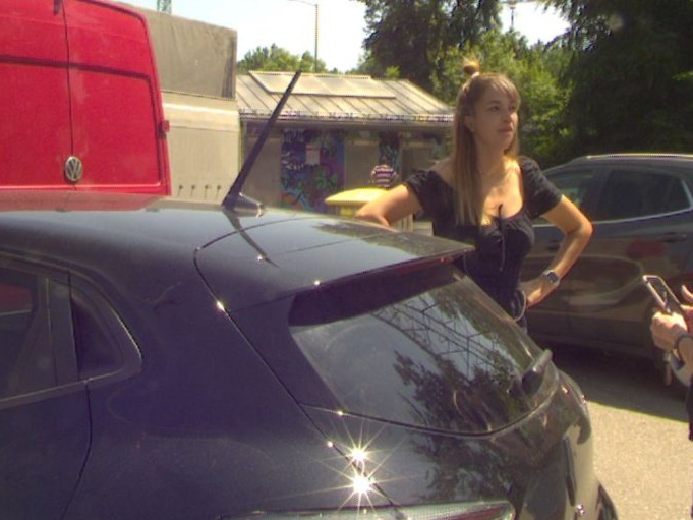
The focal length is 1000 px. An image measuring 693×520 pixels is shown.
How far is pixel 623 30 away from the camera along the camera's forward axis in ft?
178

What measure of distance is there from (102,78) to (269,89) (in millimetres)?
24906

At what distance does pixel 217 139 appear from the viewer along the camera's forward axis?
9.14 meters

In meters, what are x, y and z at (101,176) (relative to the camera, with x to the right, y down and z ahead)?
(-1.41, -0.45, 5.59)

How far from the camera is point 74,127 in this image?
17.6 ft

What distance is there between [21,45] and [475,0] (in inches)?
2492

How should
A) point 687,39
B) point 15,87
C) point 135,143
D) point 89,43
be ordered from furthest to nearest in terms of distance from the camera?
1. point 687,39
2. point 135,143
3. point 89,43
4. point 15,87

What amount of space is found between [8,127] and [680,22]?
5144 cm

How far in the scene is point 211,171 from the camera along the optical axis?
9072 millimetres

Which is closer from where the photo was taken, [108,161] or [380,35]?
[108,161]

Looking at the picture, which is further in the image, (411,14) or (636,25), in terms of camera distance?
(411,14)

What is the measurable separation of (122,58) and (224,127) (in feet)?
11.5

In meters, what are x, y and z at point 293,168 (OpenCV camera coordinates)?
(-1.62, -2.61, 29.35)

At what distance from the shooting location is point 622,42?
51.2m

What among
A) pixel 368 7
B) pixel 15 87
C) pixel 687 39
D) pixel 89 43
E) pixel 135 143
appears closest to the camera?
pixel 15 87

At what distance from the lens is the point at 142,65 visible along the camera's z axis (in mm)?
5952

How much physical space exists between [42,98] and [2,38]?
1.25 feet

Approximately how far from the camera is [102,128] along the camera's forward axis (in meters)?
5.58

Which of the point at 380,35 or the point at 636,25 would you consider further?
the point at 380,35

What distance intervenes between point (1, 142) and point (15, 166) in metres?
0.14

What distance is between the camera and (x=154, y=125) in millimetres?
6004

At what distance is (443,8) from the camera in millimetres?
65745

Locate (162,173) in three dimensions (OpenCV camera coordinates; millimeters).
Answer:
(-1155, -513, 6115)
